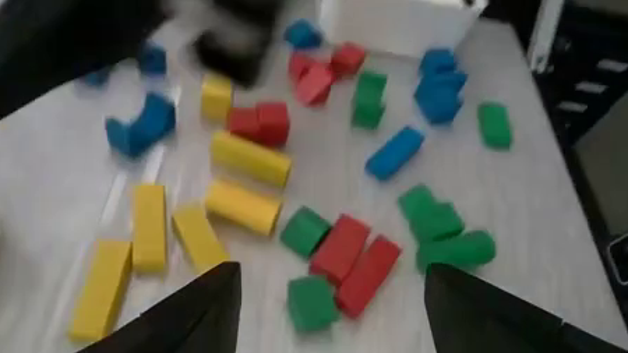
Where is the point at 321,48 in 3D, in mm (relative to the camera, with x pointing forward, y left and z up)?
(580, -8, 160)

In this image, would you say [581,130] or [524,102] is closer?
[524,102]

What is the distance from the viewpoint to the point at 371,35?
1.885 ft

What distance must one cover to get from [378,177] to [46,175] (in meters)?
0.305

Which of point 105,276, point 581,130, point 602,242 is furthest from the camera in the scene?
point 581,130

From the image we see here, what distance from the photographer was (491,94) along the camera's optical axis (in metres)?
0.593

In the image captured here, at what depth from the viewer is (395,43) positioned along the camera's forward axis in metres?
0.585

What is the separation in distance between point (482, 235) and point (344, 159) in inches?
5.86

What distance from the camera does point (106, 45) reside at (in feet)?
0.550

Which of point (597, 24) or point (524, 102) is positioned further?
point (597, 24)

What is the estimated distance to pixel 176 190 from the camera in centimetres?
39.6

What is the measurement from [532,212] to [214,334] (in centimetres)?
45.7

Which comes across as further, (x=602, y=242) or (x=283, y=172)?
(x=602, y=242)

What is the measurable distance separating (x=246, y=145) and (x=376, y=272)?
0.525 ft

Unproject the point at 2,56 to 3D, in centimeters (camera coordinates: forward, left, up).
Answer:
(13.1, 9.4, 3.6)

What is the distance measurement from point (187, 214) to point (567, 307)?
0.338 metres

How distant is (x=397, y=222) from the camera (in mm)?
426

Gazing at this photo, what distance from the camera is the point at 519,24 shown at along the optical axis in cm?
72.0

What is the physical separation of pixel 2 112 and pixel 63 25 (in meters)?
0.035

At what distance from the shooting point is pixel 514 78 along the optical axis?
24.58 inches

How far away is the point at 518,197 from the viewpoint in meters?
0.482

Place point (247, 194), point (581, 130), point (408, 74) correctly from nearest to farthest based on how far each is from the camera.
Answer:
point (247, 194) → point (408, 74) → point (581, 130)

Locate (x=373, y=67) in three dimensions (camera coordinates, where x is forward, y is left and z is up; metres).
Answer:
(0.576, -0.072, 0.134)
